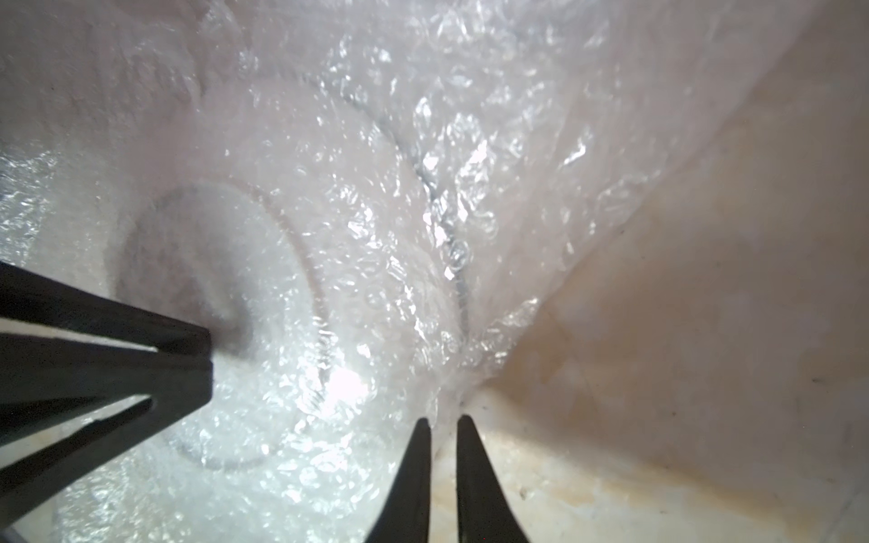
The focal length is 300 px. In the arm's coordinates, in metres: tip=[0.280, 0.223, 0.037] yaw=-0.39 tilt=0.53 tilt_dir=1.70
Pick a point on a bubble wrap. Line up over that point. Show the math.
Bubble wrap: pixel (336, 179)
Going straight down, the gripper lands at: (454, 406)
Error right in the picture ≈ -0.042 m
Error up in the picture ≈ 0.081 m
Picture right, in the arm's axes = (cos(yaw), sin(yaw)) = (cos(-0.39), sin(-0.39)) = (0.925, -0.380)
Picture up, in the arm's axes = (-sin(yaw), cos(yaw)) = (0.380, 0.925)
Move = error right × picture right + error up × picture up = -0.042 × (0.925, -0.380) + 0.081 × (0.380, 0.925) = (-0.008, 0.091) m
Target = tip + move = (0.280, 0.223) + (-0.008, 0.091) = (0.272, 0.314) m
Distance to move = √((-0.008)² + 0.091²) = 0.091 m
Already lined up (within 0.02 m)? 0.091 ≥ 0.02, so no
